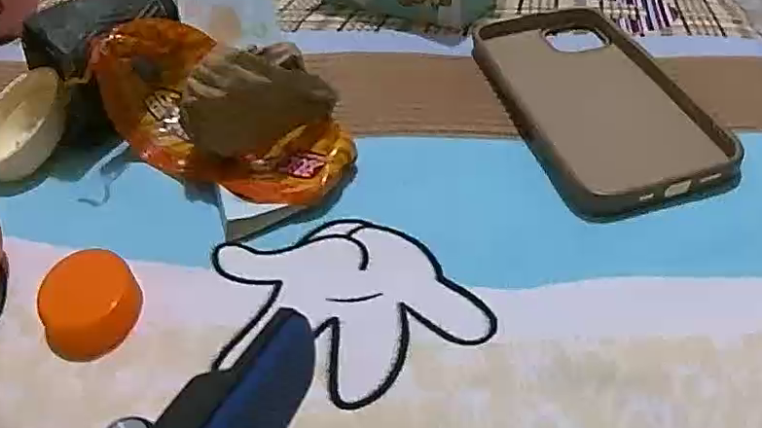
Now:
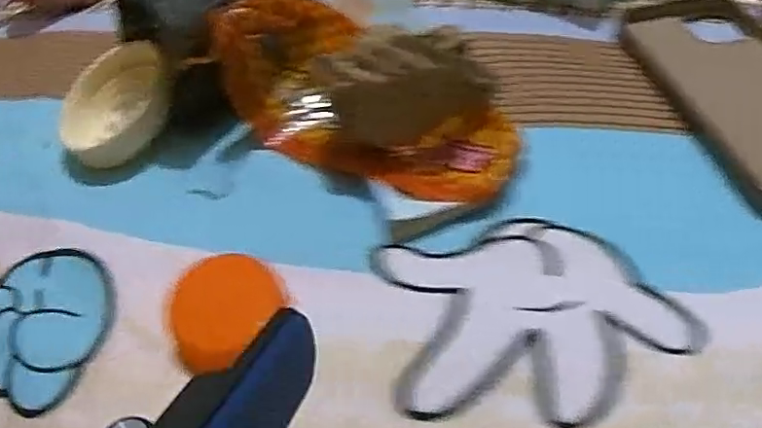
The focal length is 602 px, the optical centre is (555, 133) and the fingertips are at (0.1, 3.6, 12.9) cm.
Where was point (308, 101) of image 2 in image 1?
[175, 117]
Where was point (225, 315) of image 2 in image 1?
[85, 302]
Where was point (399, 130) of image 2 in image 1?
[243, 141]
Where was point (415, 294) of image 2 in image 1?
[242, 286]
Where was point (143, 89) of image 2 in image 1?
[43, 110]
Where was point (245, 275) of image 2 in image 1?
[104, 268]
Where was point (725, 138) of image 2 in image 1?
[552, 142]
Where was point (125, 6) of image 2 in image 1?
[28, 35]
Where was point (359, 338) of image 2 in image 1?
[186, 324]
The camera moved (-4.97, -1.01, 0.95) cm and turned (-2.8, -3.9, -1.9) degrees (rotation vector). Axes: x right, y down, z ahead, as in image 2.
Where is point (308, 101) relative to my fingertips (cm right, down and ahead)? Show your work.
Same point in image 1: (175, 117)
Lens distortion: too large to triangulate
Depth by eye ≈ 22.8 cm
Right of the camera ≈ -10.0 cm
Down from the camera ≈ -1.3 cm
From the fingertips = (right, down, depth) - fingertips = (-10.0, -1.3, 22.8) - (0.1, 3.6, 12.9) = (-10.1, -4.9, 9.9) cm
Would the fingertips close on that exact spot? no
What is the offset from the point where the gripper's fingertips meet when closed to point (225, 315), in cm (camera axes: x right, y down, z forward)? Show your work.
Same point in image 1: (85, 302)
Lens distortion: too large to triangulate
Depth by eye ≈ 14.6 cm
Right of the camera ≈ -9.3 cm
Down from the camera ≈ 5.1 cm
From the fingertips = (right, down, depth) - fingertips = (-9.3, 5.1, 14.6) - (0.1, 3.6, 12.9) = (-9.4, 1.5, 1.7) cm
Would the fingertips close on that exact spot? no
